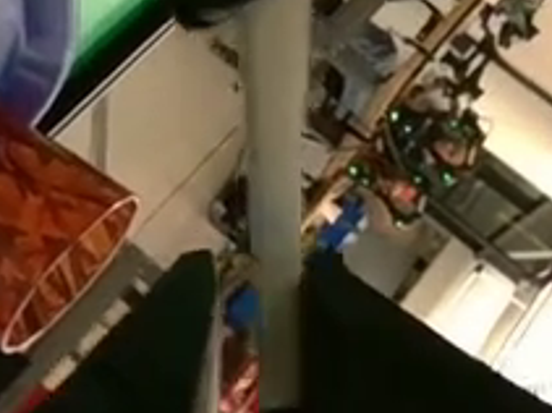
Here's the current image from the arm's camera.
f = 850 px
What's the z-distance of the surface at (221, 6) from the camera? (in metres) A rough figure will do. Reply in plain English.

0.1 m or so.

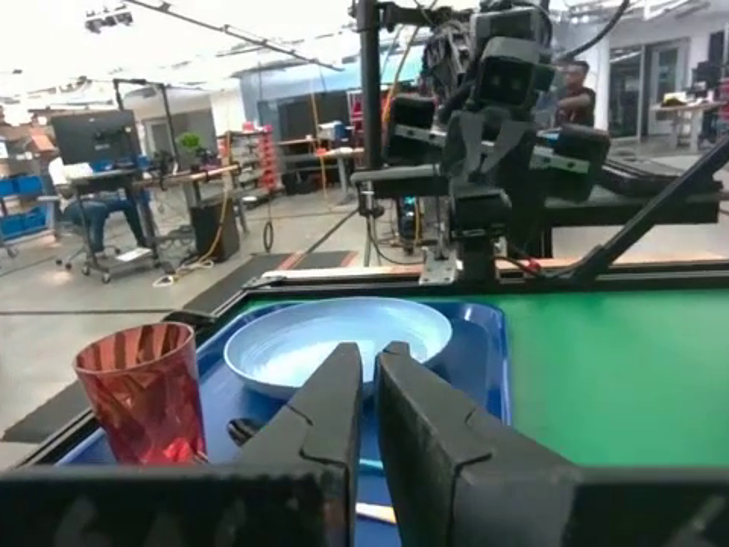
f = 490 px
What's the z-distance of the surface at (138, 187) from the camera? (in metres) A rough figure will do. Reply in plain English.

4.2 m or so.

